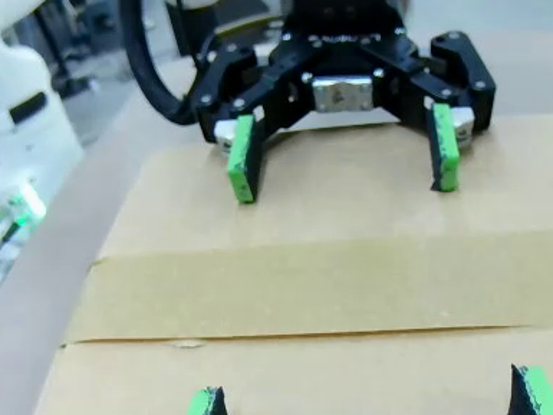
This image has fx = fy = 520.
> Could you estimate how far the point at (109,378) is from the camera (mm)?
169 mm
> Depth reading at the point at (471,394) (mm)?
138 mm
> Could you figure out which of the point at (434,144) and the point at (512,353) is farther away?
the point at (434,144)
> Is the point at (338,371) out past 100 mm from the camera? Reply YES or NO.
YES
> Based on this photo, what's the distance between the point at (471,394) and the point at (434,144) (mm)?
117 mm
